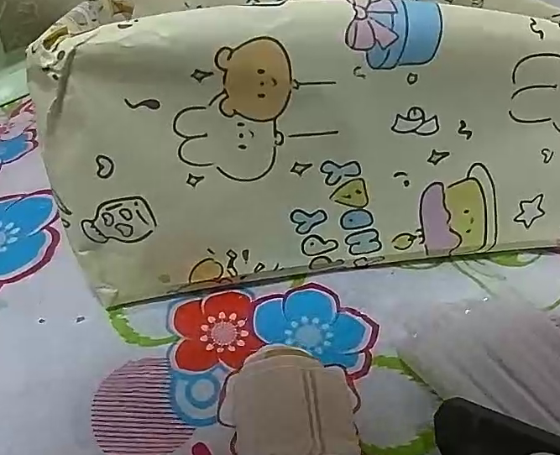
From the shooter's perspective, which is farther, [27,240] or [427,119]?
[27,240]

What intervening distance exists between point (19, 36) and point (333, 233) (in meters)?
0.56

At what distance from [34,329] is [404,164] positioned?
0.468 ft

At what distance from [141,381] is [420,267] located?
0.11 metres

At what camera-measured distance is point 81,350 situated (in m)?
0.17

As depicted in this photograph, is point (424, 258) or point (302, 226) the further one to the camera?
point (424, 258)

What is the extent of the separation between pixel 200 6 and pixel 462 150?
166mm

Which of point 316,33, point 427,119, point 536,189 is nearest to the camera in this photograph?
point 316,33

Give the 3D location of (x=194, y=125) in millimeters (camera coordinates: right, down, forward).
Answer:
(-23, -29, 141)

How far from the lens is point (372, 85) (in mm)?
142

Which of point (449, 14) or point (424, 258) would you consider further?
point (424, 258)

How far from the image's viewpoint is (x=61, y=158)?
13.9 cm

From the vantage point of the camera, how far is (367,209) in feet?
0.56

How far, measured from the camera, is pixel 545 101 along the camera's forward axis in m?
0.15

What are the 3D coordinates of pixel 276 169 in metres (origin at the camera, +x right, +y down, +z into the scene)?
(-0.001, -0.017, 0.155)

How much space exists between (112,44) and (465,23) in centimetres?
9.5

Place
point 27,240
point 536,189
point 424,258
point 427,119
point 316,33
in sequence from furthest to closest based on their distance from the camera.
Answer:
point 27,240 > point 424,258 > point 536,189 > point 427,119 > point 316,33

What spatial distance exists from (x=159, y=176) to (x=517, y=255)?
0.475 ft

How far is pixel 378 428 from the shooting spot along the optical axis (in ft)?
0.44

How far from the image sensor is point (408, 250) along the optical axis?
0.602ft

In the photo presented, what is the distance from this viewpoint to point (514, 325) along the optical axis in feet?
0.54

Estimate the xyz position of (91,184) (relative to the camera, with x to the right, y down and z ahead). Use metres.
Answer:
(-0.054, -0.015, 0.144)

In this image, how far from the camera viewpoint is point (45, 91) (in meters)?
0.13
